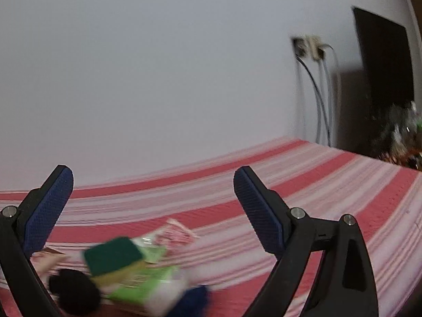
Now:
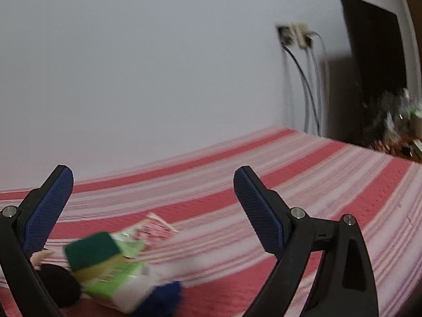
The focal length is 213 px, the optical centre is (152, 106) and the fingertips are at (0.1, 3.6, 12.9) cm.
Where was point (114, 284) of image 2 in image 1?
[144, 289]
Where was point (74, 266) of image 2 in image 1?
[94, 271]
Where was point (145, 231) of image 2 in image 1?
[167, 236]
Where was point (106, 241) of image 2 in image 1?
[127, 246]
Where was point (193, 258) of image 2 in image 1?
[216, 263]
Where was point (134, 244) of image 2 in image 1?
[156, 249]
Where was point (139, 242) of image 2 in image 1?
[160, 247]
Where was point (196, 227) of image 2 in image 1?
[216, 233]
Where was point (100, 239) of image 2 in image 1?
[120, 244]
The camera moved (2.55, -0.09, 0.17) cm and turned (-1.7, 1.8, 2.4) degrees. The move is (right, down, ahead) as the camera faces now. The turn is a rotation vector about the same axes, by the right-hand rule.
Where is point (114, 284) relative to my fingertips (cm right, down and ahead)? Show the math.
Same point in image 1: (144, 289)
Lens distortion: too large to triangulate
Depth by eye ≈ 13.0 cm
Right of the camera ≈ -3.2 cm
Down from the camera ≈ 15.0 cm
Offset = (right, down, depth) - fingertips = (-3.2, 15.0, 13.0) - (0.1, 3.6, 12.9) = (-3.3, 11.4, 0.1) cm
If I closed now, would that point be between the fingertips? no
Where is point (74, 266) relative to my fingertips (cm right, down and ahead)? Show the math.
Same point in image 1: (94, 271)
Lens distortion: too large to triangulate
Depth by eye ≈ 15.9 cm
Right of the camera ≈ -7.9 cm
Down from the camera ≈ 16.2 cm
Offset = (right, down, depth) - fingertips = (-7.9, 16.2, 15.9) - (0.1, 3.6, 12.9) = (-8.0, 12.6, 3.0) cm
If I closed now, would that point be between the fingertips? no
